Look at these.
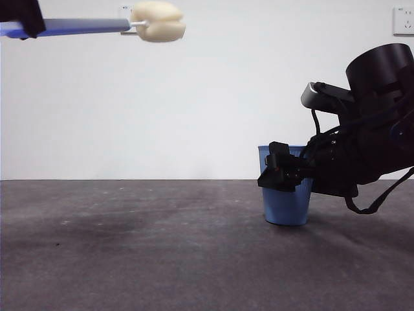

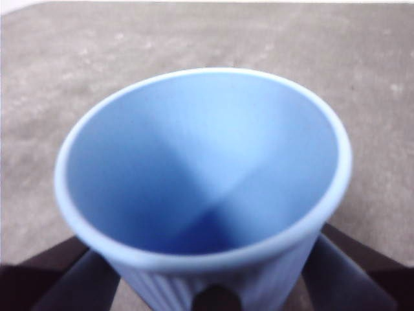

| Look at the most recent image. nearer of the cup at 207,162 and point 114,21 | The cup at 207,162. |
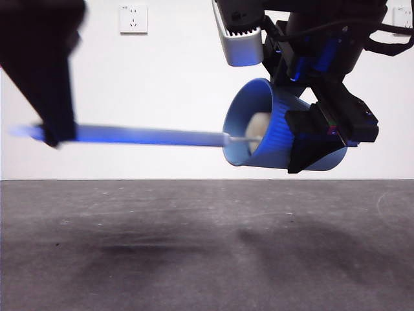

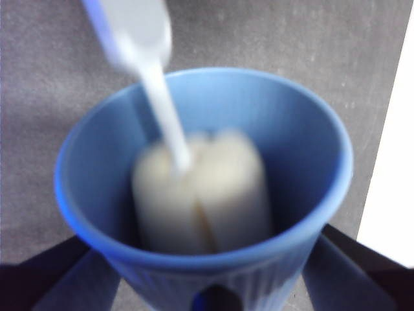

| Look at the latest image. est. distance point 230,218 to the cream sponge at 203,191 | 0.5 inches. |
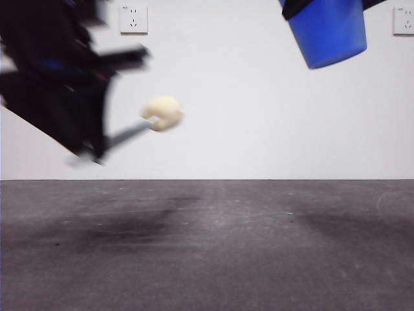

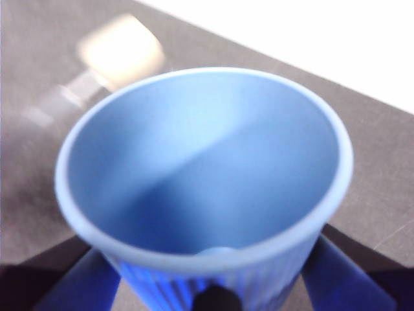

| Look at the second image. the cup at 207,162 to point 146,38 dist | 15.9 inches. |
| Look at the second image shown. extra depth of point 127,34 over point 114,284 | 15.1 inches. |
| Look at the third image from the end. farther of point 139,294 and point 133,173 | Point 133,173. |
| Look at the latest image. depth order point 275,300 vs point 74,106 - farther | Point 74,106. |
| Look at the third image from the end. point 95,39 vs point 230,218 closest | Point 230,218. |
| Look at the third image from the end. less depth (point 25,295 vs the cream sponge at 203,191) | Point 25,295. |
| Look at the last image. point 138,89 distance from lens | 4.0 inches. |
